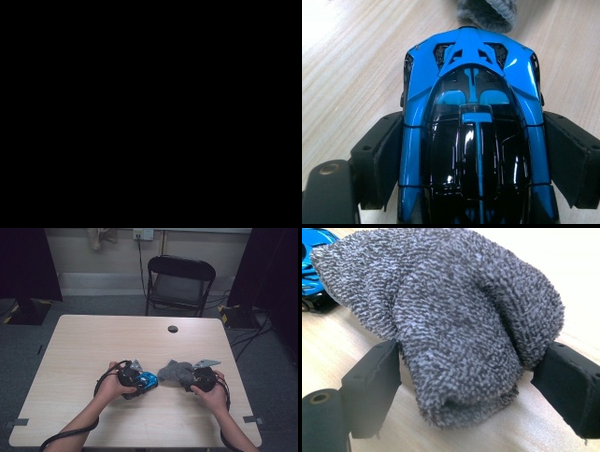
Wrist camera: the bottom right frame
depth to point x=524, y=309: 79 millimetres.
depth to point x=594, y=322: 148 millimetres.
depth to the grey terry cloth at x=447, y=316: 79 millimetres.
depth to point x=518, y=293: 77 millimetres.
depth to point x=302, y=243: 144 millimetres.
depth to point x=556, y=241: 186 millimetres.
